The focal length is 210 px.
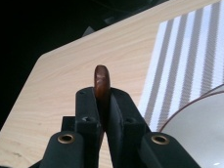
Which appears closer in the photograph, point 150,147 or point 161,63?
point 150,147

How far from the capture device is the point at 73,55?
0.56m

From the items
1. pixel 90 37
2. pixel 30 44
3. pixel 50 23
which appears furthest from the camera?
pixel 50 23

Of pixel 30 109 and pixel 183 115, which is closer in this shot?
pixel 183 115

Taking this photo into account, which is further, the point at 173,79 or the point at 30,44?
the point at 30,44

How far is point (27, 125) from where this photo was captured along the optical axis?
511mm

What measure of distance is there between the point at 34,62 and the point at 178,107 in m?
1.23

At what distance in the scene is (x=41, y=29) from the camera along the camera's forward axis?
1.39m

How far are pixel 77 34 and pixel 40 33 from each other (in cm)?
32.2

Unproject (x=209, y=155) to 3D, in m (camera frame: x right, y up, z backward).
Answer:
(0.079, -0.059, -0.188)

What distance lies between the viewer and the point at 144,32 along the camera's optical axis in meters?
0.41

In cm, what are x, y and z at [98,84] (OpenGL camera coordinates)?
(-0.7, 0.0, -9.7)

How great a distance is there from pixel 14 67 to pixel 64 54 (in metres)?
0.79

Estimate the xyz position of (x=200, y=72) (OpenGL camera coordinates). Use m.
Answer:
(0.108, 0.014, -0.283)

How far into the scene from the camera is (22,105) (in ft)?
2.00

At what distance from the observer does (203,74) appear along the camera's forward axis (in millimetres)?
279

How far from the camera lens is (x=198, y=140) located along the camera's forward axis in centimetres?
18.7

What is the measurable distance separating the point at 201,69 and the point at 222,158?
0.13 m

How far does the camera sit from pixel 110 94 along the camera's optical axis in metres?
0.10

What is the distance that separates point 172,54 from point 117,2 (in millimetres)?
1352

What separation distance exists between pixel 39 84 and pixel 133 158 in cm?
56.8

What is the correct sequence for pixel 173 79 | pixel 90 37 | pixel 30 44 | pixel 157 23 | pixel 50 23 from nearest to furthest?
pixel 173 79, pixel 157 23, pixel 90 37, pixel 30 44, pixel 50 23

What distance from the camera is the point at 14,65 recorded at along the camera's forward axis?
1243mm
